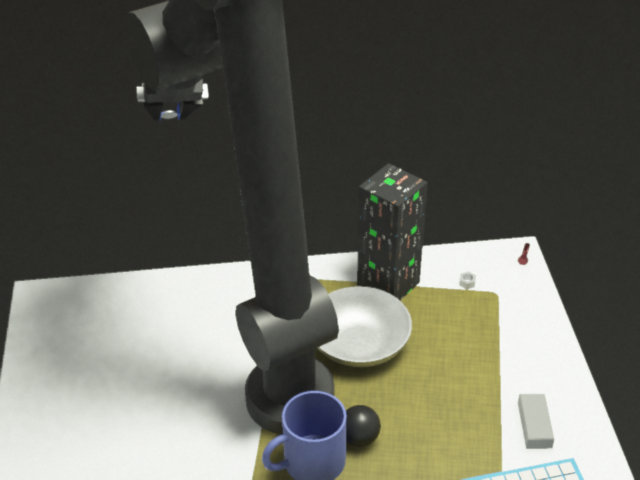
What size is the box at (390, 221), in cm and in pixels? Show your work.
Real size ≈ 20.0 cm
Endpoints: (385, 291), (394, 166)
Size in pixels = √((394 - 385)² + (291 - 166)²) = 125 px
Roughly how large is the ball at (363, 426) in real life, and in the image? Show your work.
Real size ≈ 5.5 cm
Endpoints: (363, 405), (363, 446)
Size in pixels = 446 - 405 = 41 px
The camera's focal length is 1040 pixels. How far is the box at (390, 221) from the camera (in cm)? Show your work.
Depth = focal length × real size / size in pixels = 1040 × 20.0 / 125 = 166.4 cm
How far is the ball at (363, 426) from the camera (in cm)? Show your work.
Depth = focal length × real size / size in pixels = 1040 × 5.5 / 41 = 139.5 cm
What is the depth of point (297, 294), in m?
1.324
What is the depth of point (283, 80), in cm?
116.1
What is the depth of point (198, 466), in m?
1.417
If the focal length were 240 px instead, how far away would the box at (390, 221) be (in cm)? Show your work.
Depth = focal length × real size / size in pixels = 240 × 20.0 / 125 = 38.4 cm
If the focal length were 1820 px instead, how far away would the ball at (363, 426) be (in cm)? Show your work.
Depth = focal length × real size / size in pixels = 1820 × 5.5 / 41 = 244.1 cm
